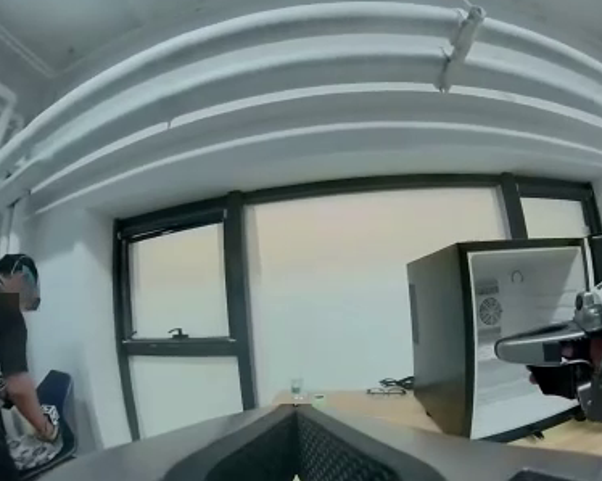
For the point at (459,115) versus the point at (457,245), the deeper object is the point at (459,115).
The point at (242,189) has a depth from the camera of 4.6 ft.
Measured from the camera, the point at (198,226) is 4.7 ft away.
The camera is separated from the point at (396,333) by 3.9 ft.
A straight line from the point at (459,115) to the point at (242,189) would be 4.1 ft long.
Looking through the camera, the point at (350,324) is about 4.0 ft away.
